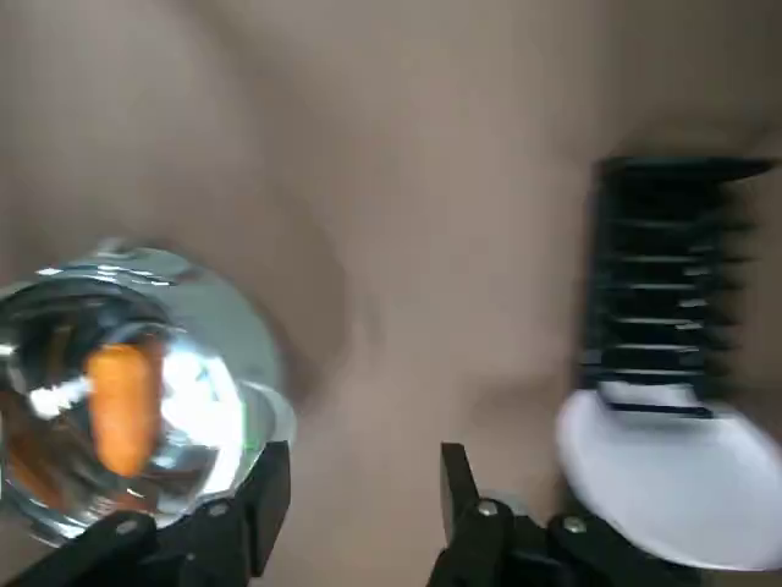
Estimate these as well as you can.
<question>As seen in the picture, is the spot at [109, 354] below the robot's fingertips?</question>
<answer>no</answer>
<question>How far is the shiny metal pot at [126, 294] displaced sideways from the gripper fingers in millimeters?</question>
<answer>left by 205</answer>
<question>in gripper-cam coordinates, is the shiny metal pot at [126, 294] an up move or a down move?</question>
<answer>up</answer>
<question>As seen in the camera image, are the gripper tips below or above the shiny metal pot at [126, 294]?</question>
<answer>below</answer>
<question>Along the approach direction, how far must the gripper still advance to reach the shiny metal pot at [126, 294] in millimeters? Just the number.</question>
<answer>224</answer>
